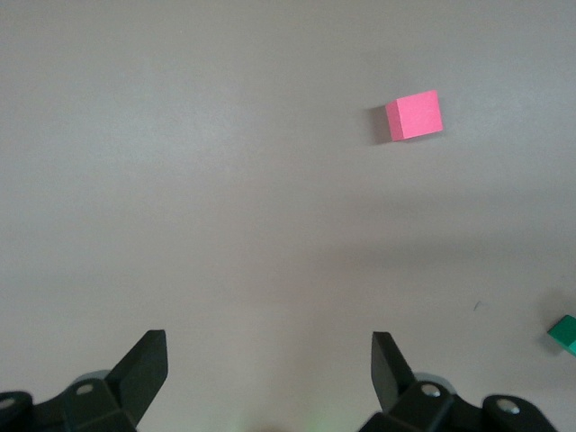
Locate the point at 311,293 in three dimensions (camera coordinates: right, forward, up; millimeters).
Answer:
(37, 617, -131)

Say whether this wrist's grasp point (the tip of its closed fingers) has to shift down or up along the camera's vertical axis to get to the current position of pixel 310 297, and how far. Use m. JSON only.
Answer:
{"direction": "down", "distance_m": 0.075}

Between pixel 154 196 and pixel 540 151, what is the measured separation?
0.65m

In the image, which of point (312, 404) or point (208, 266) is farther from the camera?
point (312, 404)

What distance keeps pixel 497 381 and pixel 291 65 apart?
676 millimetres

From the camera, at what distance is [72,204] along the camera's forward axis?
590 mm

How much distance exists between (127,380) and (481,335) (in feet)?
2.21

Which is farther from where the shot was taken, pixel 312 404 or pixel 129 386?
pixel 312 404

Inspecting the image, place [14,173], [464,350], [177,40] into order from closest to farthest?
1. [177,40]
2. [14,173]
3. [464,350]

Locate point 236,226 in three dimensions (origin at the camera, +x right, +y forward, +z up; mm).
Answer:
(-93, 597, -11)

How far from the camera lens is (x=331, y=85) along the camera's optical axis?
55.6 cm

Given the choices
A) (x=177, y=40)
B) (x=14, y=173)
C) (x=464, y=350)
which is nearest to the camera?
(x=177, y=40)

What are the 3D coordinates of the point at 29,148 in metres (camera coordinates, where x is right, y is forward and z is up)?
(-0.434, 0.573, 0.119)

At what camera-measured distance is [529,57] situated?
54.8cm

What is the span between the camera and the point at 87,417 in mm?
94

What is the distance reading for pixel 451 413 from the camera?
9.7cm

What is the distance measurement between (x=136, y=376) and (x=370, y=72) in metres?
0.55

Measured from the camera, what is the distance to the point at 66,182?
1.914 ft

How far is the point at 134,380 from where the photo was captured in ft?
0.40

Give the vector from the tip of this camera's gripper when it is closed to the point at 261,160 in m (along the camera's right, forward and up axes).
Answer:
(-0.038, 0.413, 0.160)

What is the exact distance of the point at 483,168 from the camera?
0.58 m

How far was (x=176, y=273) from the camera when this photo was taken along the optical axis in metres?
0.61

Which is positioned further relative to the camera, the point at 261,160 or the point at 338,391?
the point at 338,391

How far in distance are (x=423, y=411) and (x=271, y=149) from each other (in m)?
0.51

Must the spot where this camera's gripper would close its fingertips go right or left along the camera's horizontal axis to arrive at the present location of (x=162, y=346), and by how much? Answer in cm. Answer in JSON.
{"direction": "left", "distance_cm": 4.5}

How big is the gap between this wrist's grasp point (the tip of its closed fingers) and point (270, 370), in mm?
527

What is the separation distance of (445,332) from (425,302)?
0.07 m
